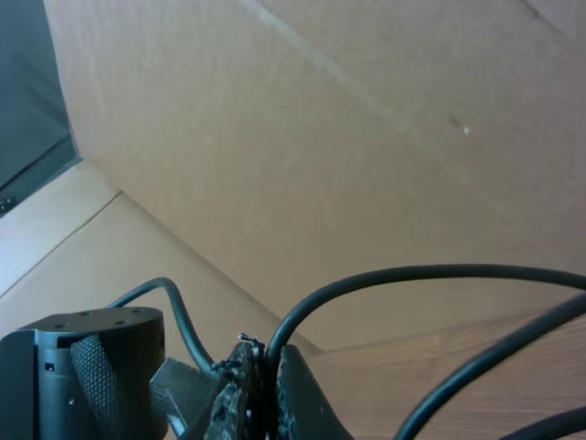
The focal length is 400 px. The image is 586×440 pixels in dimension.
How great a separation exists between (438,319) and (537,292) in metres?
0.169

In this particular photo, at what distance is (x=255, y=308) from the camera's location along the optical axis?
1022 millimetres

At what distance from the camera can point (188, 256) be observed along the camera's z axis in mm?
1038

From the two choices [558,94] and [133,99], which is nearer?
[558,94]

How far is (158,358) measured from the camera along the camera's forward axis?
0.177 meters

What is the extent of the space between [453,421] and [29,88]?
3419 mm

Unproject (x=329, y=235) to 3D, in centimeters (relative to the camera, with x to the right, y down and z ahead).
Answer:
(5.3, 2.3, 59.5)

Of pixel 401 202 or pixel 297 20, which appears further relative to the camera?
pixel 401 202

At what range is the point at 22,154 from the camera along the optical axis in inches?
119.61

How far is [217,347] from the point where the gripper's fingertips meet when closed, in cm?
92.1

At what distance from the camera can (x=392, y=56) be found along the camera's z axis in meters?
0.337

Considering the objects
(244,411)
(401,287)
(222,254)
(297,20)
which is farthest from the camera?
(222,254)

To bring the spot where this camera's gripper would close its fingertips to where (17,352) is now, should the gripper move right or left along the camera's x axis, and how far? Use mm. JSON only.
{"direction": "left", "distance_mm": 112}

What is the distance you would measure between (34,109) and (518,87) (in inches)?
137.83

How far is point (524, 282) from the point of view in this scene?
17.44 inches

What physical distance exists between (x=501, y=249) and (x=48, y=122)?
139.50 inches

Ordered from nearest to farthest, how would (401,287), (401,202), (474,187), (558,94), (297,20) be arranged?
1. (558,94)
2. (297,20)
3. (474,187)
4. (401,202)
5. (401,287)

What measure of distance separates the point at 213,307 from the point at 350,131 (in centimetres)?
70.4

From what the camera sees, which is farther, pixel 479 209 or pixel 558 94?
pixel 479 209

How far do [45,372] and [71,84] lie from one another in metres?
0.737

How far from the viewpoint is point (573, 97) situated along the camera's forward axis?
288mm

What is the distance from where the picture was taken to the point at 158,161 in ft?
2.485

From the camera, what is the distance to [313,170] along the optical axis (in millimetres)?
506

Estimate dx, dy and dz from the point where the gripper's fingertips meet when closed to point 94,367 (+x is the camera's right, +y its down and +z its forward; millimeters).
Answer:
(-75, 24, 60)

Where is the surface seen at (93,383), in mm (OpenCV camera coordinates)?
(-80, 65, 155)

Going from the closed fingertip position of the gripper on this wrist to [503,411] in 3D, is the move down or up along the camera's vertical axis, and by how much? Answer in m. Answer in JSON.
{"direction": "down", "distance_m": 0.165}

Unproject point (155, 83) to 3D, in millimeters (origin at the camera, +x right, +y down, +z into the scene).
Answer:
(-202, -200, 572)
